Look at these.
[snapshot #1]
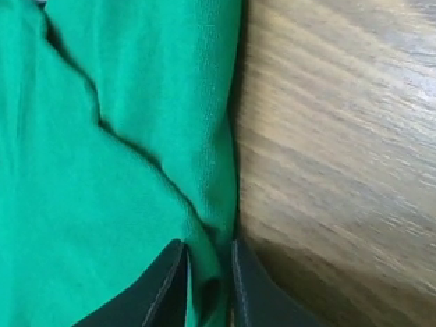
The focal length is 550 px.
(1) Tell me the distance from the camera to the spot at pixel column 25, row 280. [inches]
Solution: Roughly 10.2 inches from the viewpoint.
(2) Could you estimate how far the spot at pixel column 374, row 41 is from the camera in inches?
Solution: Looks like 4.6 inches.
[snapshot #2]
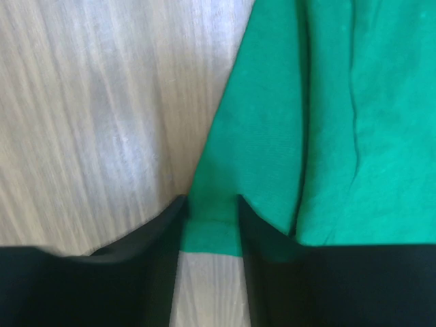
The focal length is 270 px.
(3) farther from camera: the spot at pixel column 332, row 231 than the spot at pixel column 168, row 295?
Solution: yes
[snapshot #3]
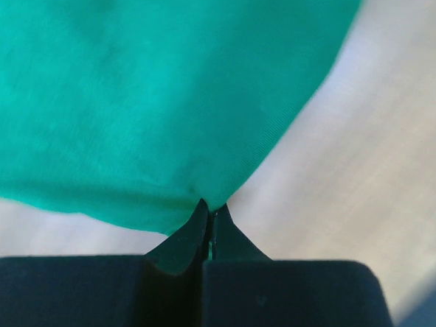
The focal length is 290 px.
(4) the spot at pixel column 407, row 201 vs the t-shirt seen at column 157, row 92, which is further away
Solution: My answer is the spot at pixel column 407, row 201.
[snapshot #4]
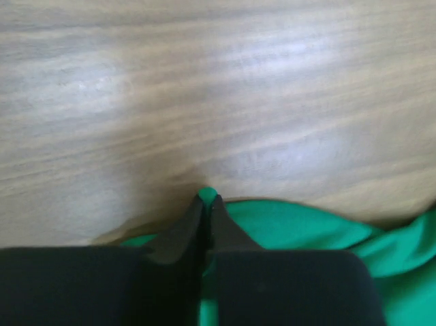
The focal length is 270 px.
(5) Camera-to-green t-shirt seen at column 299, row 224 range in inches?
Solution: Its depth is about 6.6 inches.
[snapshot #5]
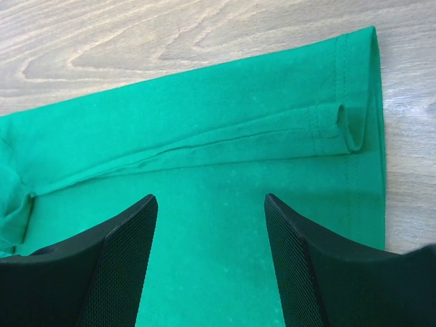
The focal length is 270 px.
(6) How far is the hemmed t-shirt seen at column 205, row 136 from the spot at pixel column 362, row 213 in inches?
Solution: Straight line: 5.1 inches.
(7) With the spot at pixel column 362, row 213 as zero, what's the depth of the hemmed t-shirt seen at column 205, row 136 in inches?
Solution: Looks like 2.0 inches.
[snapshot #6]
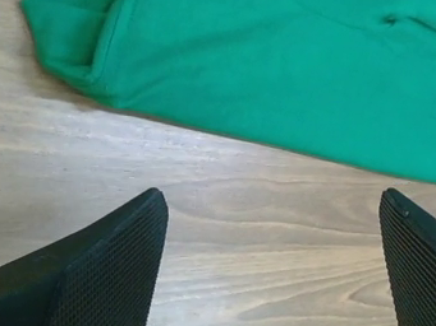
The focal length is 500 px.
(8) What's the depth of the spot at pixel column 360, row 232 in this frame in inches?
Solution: Looks like 13.9 inches.
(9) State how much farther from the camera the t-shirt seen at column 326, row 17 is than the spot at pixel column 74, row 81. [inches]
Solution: The gap is 3.9 inches.
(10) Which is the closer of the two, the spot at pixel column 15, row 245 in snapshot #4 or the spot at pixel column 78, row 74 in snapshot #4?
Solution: The spot at pixel column 78, row 74 in snapshot #4 is closer.
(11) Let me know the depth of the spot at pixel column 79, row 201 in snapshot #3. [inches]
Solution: It's about 6.1 inches away.
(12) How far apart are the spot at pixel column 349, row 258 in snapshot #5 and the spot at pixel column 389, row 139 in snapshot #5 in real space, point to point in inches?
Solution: It's about 5.3 inches.
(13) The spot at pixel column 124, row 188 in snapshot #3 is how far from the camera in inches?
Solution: Estimated at 6.0 inches.
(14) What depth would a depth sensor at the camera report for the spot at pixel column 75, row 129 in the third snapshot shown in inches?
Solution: Looks like 5.6 inches.
